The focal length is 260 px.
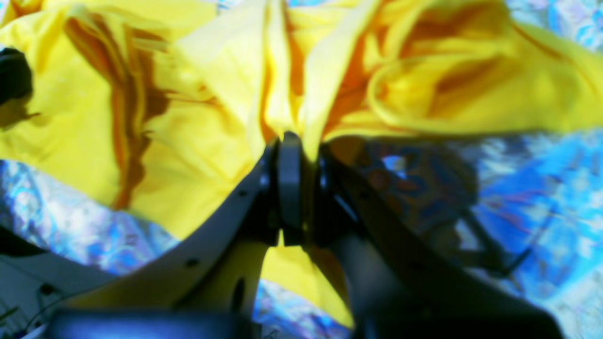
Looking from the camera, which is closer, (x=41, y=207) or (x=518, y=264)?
(x=518, y=264)

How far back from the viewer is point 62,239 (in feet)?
0.911

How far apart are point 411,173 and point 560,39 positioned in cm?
10.9

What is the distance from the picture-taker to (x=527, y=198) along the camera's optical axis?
17.3 cm

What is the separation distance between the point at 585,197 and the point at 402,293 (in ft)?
0.657

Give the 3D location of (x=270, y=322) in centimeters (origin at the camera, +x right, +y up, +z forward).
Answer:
(-2.8, -13.9, 23.3)

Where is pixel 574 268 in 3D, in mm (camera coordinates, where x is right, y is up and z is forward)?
(185, -67, 172)

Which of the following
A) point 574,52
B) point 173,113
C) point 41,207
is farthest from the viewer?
point 41,207

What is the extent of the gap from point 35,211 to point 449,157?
412 mm

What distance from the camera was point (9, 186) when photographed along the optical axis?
0.284 meters

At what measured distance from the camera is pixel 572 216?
168mm

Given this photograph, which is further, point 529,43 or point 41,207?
point 41,207

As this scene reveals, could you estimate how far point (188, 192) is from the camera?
206 mm

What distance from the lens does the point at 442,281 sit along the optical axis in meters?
0.052

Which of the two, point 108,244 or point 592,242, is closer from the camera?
point 592,242

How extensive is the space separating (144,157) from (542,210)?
0.294 metres

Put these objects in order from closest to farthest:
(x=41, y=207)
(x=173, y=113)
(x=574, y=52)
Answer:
(x=574, y=52)
(x=173, y=113)
(x=41, y=207)

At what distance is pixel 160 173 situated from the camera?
0.682 ft

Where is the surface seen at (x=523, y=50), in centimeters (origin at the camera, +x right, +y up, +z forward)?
(12.3, 6.7, 14.2)

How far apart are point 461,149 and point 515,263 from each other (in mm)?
93

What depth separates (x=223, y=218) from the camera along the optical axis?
0.071 metres

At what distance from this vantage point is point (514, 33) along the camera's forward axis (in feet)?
0.465

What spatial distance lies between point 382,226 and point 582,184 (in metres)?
0.187
